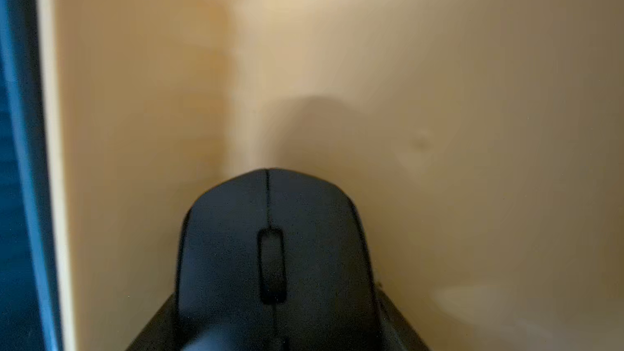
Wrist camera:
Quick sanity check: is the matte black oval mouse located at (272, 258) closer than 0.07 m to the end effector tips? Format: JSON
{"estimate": true}

